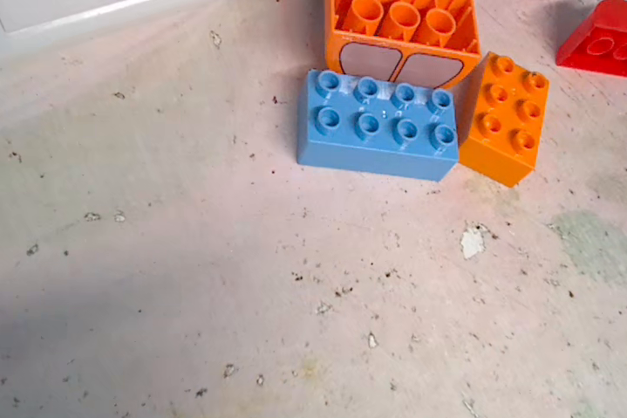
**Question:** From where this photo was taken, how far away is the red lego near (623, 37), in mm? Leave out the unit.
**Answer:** 297

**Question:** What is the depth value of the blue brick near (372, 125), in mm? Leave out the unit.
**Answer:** 233

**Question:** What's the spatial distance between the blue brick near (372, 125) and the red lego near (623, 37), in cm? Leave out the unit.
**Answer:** 15.1

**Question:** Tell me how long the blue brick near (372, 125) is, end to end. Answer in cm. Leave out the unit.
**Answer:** 6.5

